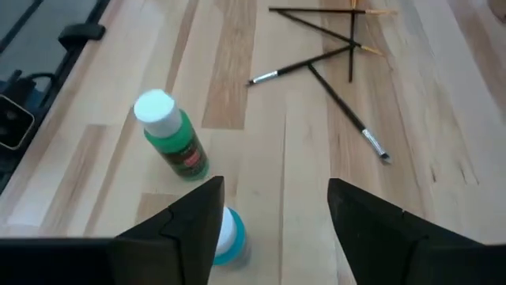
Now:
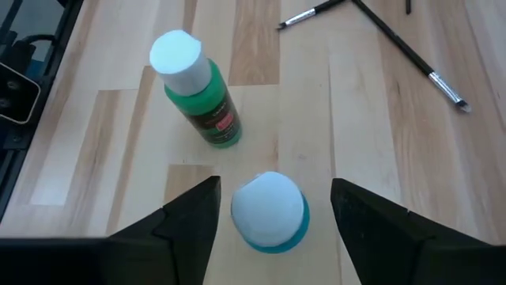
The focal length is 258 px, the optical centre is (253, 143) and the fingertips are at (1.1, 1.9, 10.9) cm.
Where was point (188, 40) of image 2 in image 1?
[164, 98]
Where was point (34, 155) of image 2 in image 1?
[18, 178]
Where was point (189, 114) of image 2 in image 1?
[162, 152]
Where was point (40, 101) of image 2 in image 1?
[32, 130]
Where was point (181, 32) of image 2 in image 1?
[160, 91]
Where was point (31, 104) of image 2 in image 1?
[23, 132]
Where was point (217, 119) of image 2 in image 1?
[185, 157]
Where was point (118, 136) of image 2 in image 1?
[99, 165]
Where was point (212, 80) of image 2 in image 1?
[182, 127]
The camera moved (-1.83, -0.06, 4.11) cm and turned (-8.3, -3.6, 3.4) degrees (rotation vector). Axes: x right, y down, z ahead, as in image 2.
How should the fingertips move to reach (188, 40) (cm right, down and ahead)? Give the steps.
In image 1: (164, 98)
Lens distortion: small
Without the rotation = (164, 98) rotated by (8.3, 3.6, -3.4) degrees = (175, 65)
Parallax in y = 65 - 40 = 25 px
Pixels from centre = 65 - 143 = -78 px
Depth = (focal length * move down - pixels from centre * move ahead) / parallax = (258 * (-0.06) - (-78) * 4.11) / 25 = (-15.48 - (-320.58)) / 25 = 305.1 / 25 = 12.2 cm
Right of the camera = (x - centre x) * depth / focal length = (188 - 253) * 12.2 / 258 = -3.1 cm
Down from the camera = (y - centre y) * depth / focal length = (40 - 143) * 12.2 / 258 = -4.9 cm
Offset = (right, down, depth) - fingertips = (-3.1, -4.9, 12.2) - (1.1, 1.9, 10.9) = (-4.2, -6.8, 1.3) cm
Between the fingers? no
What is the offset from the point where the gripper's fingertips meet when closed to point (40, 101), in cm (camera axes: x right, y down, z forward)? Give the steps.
In image 1: (32, 130)
Lens distortion: small
Without the rotation = (32, 130) rotated by (8.3, 3.6, -3.4) degrees = (54, 106)
Parallax in x = 54 - 40 = 14 px
Pixels from centre = 54 - 253 = -199 px
Depth = (focal length * move right - pixels from centre * move ahead) / parallax = (258 * (-1.83) - (-199) * 4.11) / 14 = (-472.14 - (-817.89)) / 14 = 345.75 / 14 = 24.7 cm
Right of the camera ≈ -20.7 cm
Down from the camera ≈ -4.1 cm
Offset = (right, down, depth) - fingertips = (-20.7, -4.1, 24.7) - (1.1, 1.9, 10.9) = (-21.8, -6.0, 13.8) cm
Between the fingers? no
